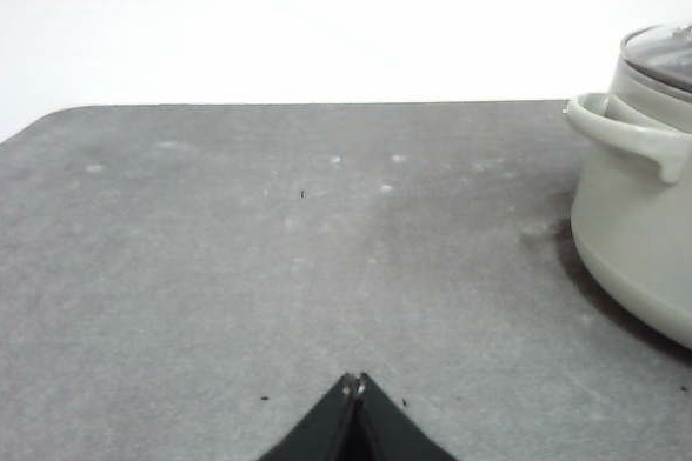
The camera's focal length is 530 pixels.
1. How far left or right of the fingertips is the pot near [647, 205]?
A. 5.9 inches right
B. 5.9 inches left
A
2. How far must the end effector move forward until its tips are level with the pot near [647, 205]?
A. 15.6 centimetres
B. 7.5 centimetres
A
